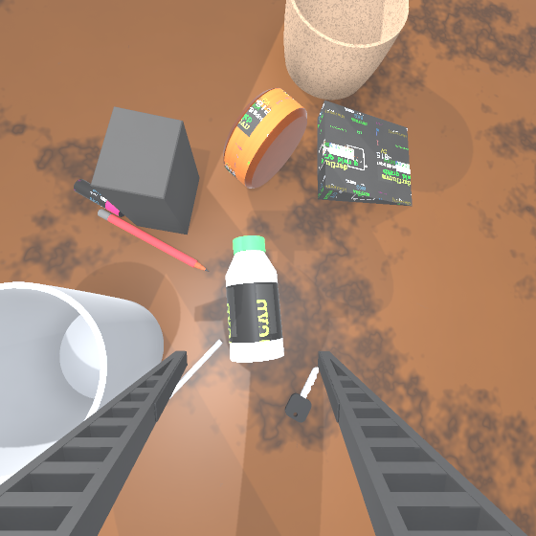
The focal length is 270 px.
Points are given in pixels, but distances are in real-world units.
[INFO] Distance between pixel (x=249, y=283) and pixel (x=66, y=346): 175mm
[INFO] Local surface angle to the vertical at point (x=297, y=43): 3°
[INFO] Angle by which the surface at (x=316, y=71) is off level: 84°
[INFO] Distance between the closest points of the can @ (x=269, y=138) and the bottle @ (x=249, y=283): 49mm
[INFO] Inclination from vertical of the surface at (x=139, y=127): 90°
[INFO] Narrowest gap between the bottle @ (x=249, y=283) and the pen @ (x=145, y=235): 23mm
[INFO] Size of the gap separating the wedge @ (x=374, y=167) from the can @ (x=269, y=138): 25mm
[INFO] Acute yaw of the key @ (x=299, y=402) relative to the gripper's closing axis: 61°
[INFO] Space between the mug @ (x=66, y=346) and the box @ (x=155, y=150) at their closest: 71mm
